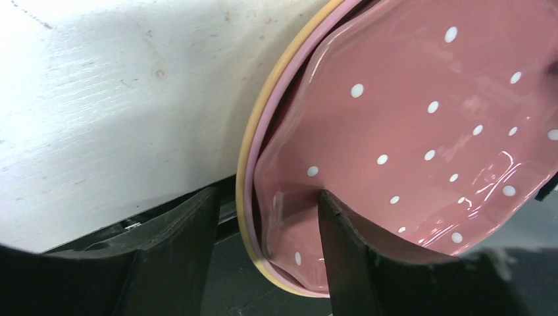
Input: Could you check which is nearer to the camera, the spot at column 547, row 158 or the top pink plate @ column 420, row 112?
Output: The top pink plate @ column 420, row 112
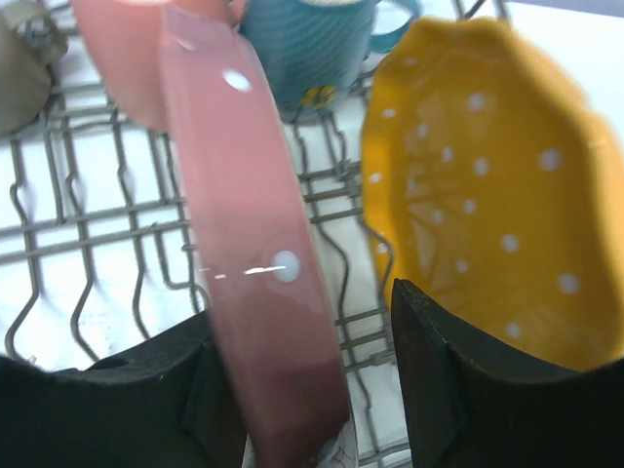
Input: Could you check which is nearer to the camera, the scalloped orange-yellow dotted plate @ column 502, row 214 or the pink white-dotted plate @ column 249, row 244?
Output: The pink white-dotted plate
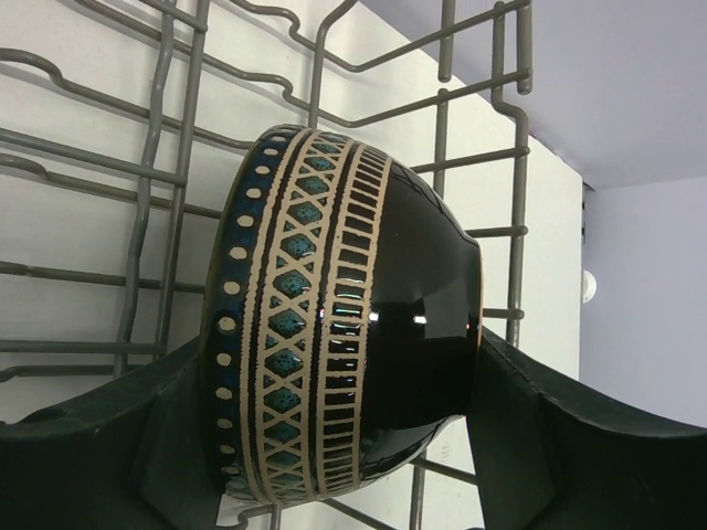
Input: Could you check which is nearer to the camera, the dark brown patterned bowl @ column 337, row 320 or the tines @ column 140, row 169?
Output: The dark brown patterned bowl
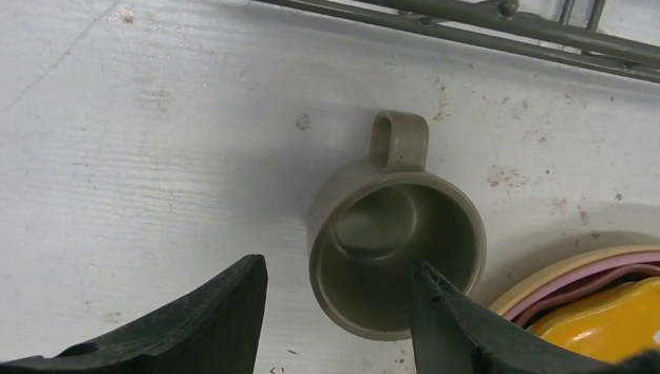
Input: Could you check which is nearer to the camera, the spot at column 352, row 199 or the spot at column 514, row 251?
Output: The spot at column 352, row 199
